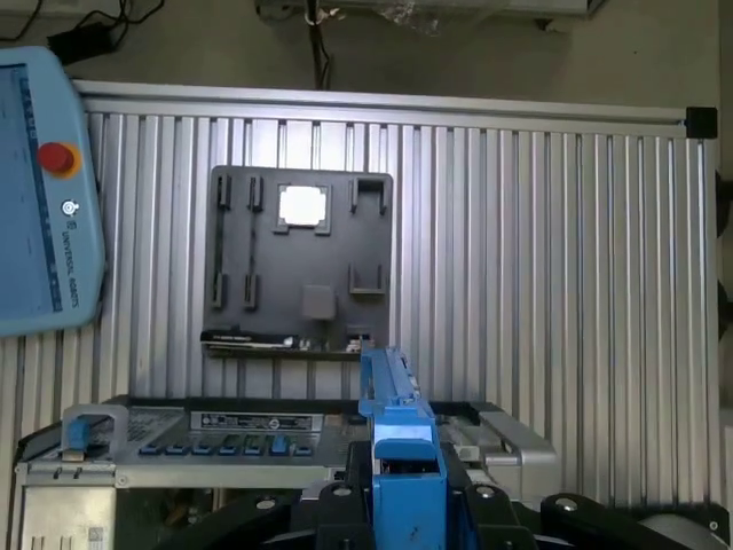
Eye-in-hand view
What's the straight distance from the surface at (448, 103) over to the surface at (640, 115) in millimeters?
Approximately 245 mm
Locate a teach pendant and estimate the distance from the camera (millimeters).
(39, 195), 465 mm
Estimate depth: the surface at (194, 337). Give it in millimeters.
Approximately 504 mm
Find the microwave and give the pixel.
No microwave in this image
